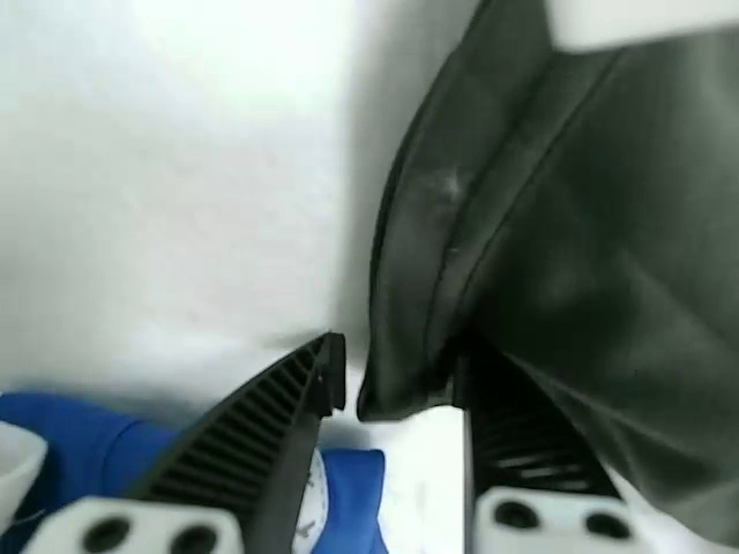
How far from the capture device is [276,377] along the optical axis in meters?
0.112

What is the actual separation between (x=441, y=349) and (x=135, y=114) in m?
0.084

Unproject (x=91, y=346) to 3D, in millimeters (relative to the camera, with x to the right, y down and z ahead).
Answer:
(-68, 17, 129)

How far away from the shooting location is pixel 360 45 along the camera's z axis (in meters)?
0.101

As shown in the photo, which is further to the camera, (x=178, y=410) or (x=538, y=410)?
(x=178, y=410)

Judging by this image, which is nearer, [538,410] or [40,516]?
[538,410]

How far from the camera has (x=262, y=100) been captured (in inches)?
4.16

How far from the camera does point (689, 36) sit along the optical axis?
101mm

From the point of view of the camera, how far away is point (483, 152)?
0.359 feet

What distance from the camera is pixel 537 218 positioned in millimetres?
116

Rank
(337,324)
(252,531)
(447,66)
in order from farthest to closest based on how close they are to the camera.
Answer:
1. (337,324)
2. (447,66)
3. (252,531)

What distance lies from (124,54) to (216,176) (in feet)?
0.093

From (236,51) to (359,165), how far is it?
3.3 centimetres

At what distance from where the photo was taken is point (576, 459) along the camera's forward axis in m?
0.086

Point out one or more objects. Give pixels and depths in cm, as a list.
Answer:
- dark shirt (543,255): 11.9 cm

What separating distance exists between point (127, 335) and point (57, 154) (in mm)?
44

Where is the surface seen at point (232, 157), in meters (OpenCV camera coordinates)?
(-0.029, -0.025, 0.110)

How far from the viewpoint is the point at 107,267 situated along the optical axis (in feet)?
0.394
